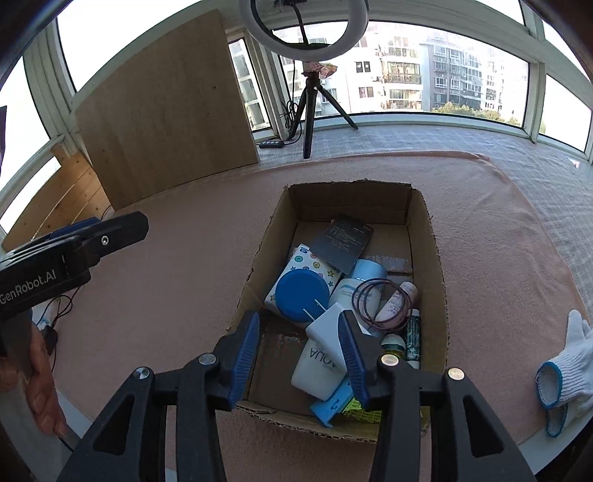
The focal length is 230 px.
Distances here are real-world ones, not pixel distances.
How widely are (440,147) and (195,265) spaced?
567 mm

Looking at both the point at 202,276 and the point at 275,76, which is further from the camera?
the point at 275,76

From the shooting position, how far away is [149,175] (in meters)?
0.51

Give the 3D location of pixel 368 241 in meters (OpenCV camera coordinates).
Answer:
(0.089, -0.019, 0.276)

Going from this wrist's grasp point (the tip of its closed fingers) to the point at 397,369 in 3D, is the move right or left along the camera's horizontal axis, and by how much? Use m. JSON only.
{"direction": "right", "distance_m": 0.034}

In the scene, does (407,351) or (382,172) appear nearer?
(407,351)

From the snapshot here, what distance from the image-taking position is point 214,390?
0.208 ft

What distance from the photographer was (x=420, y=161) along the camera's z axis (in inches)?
14.84

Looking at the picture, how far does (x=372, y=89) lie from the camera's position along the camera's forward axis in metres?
0.48

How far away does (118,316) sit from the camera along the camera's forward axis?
0.30 metres

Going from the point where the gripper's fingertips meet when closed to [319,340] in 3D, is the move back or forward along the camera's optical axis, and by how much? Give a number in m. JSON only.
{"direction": "forward", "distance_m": 0.036}

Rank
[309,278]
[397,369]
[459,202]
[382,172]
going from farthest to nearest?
[382,172] → [459,202] → [309,278] → [397,369]

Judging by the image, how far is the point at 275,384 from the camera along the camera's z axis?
0.20 metres

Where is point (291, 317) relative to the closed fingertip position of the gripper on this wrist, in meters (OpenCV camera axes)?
(-0.006, 0.017, 0.069)

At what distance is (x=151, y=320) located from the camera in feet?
0.92

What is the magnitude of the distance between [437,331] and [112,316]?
473 millimetres

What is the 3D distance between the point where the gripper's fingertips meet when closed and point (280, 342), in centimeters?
11.0

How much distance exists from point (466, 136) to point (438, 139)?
0.12 m

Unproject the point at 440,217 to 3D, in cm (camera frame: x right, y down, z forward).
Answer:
(20.9, -5.7, 28.3)

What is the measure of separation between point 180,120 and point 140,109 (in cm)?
13.4

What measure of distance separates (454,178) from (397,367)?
40.7cm

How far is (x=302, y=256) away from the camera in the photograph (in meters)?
0.24

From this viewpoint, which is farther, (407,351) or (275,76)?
(275,76)

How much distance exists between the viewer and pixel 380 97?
493 millimetres

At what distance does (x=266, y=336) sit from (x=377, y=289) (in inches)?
4.89

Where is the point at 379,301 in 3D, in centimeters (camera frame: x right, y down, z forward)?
(8.0, 4.4, 21.2)

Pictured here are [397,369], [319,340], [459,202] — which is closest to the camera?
[397,369]
